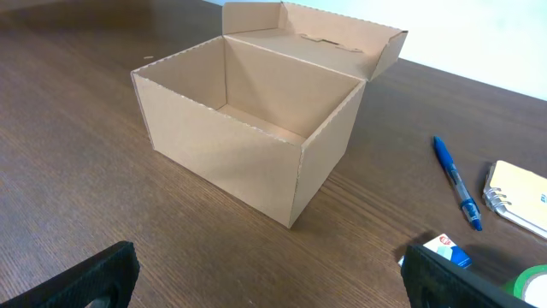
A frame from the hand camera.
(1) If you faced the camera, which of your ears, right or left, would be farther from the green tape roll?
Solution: right
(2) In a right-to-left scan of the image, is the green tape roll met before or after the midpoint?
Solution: before
